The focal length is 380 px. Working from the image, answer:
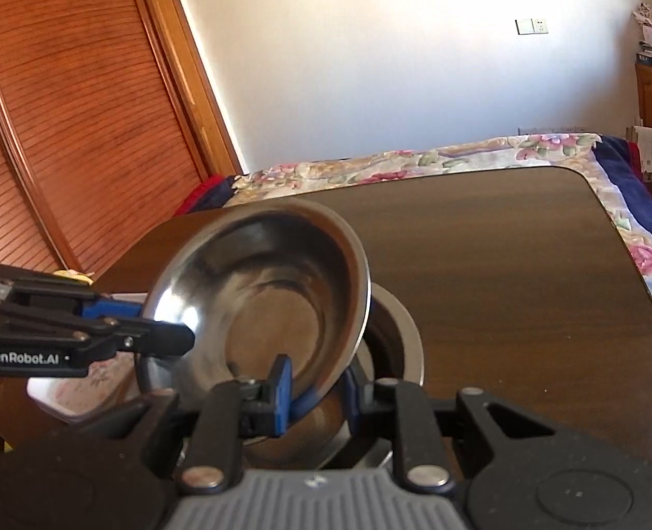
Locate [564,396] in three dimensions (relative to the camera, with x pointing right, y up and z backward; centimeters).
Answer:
(13.1, -7.1, -17.2)

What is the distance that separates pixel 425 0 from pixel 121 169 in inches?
64.82

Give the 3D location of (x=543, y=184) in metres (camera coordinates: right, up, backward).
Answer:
(0.242, 0.091, -0.372)

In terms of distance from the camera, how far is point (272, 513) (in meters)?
0.047

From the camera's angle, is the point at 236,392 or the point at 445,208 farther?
the point at 445,208

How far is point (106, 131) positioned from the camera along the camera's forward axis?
102.2cm

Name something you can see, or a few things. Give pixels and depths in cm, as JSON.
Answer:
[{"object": "slatted wooden wardrobe", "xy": [30, 89], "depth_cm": 75.4}, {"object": "tilted bowl", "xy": [263, 297], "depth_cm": 19.8}]

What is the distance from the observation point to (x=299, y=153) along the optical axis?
2.344 metres

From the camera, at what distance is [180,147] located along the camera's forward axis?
1336mm

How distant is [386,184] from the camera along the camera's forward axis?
48.6 cm

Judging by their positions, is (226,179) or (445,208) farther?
(226,179)

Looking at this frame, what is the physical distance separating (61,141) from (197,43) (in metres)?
1.633

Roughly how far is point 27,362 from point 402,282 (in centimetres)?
26.3

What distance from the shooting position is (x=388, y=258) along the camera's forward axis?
0.339 m

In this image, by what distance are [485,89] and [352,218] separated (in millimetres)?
1775

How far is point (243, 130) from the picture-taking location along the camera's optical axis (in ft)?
7.792

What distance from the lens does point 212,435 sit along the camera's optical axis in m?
0.069
